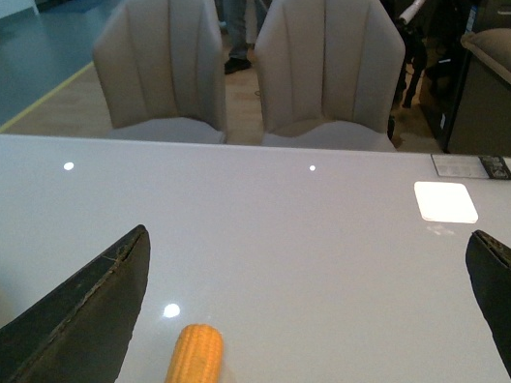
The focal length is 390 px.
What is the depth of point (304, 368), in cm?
41.4
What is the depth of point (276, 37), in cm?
108.7
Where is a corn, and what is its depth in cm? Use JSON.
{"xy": [195, 355], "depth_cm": 37.0}
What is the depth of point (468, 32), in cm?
167.0
